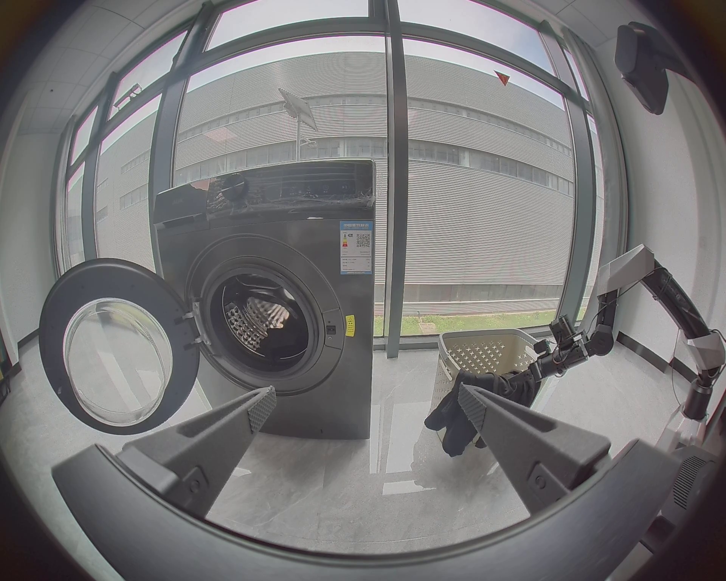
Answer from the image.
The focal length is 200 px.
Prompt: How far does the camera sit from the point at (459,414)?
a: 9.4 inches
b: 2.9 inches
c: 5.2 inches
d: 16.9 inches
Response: d

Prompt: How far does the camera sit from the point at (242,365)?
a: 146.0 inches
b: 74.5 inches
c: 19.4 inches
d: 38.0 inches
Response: c

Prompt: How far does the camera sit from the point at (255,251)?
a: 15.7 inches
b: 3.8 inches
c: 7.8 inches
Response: a

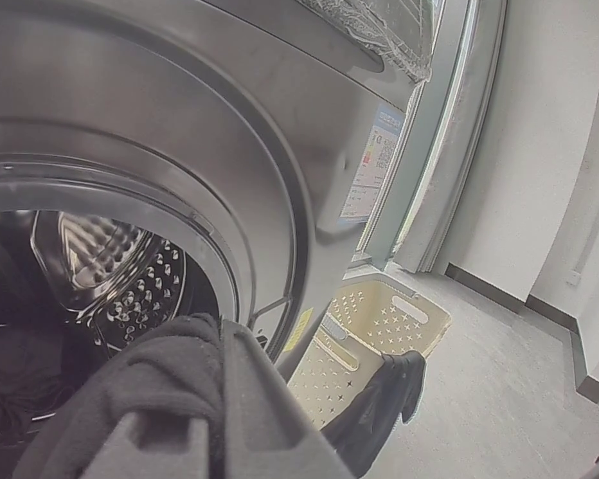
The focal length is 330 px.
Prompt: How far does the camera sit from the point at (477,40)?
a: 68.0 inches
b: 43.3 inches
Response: a

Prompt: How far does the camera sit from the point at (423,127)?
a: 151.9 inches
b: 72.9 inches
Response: b

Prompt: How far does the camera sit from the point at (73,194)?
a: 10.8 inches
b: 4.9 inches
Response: b

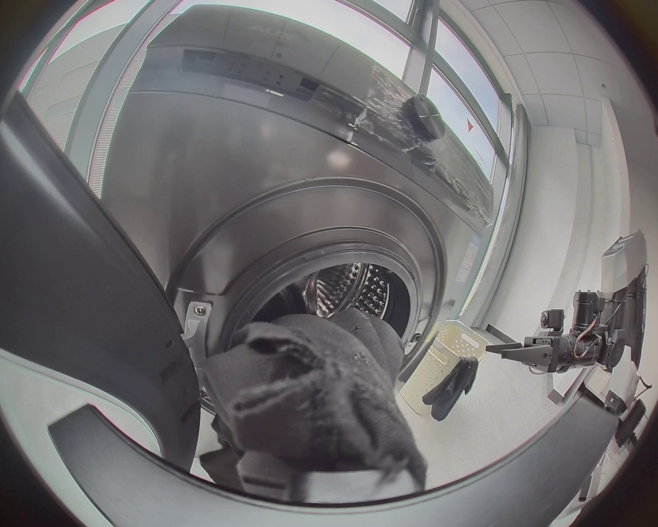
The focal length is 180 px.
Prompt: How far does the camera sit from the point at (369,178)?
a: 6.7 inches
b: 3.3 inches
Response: a

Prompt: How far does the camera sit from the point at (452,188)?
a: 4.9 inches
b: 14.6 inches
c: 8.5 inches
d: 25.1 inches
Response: c

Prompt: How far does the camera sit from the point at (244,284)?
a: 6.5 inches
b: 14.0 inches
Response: a

